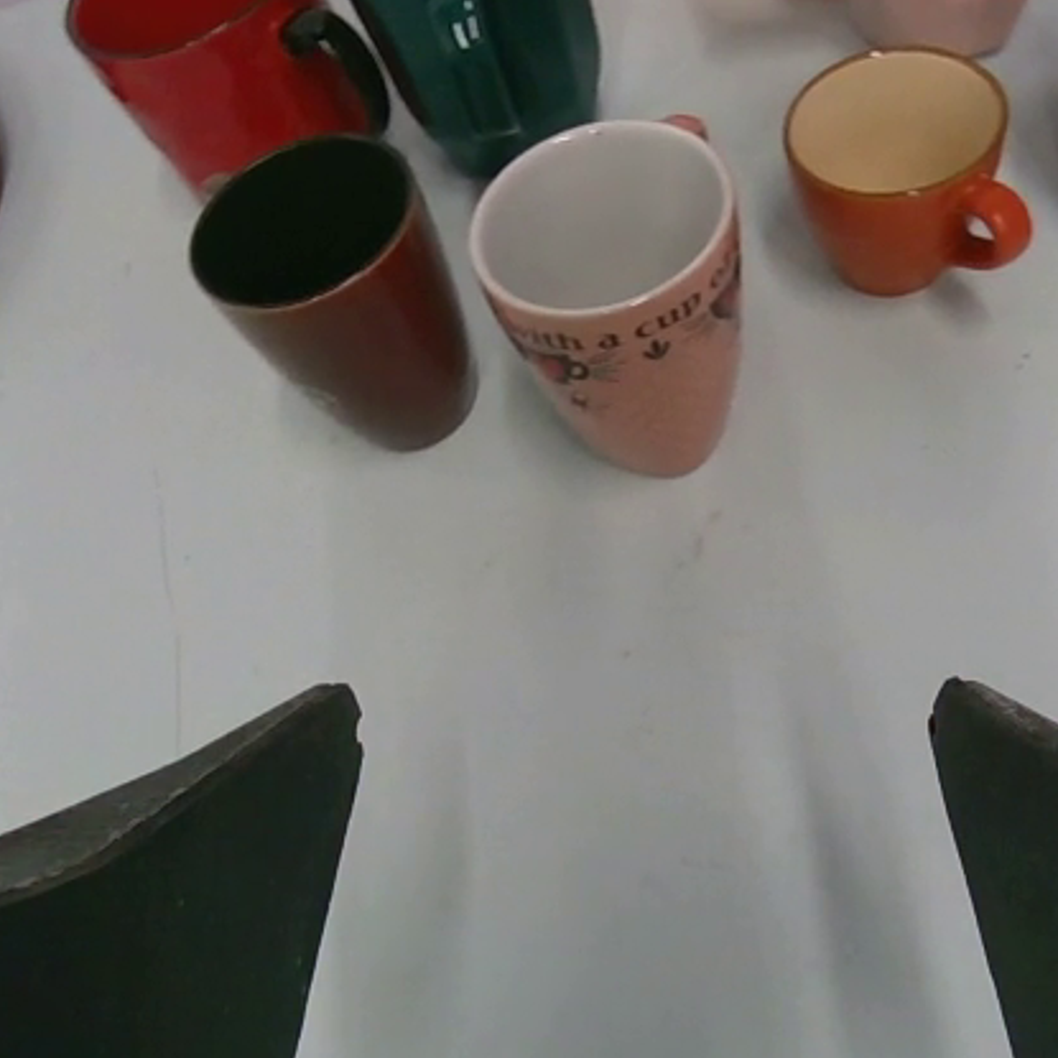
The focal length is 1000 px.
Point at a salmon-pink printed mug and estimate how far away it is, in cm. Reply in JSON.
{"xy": [618, 335], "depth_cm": 24.7}
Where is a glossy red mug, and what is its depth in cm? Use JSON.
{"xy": [210, 82], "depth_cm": 34.8}
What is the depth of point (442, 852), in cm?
26.7
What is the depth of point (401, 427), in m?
0.314
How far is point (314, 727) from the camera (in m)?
0.133
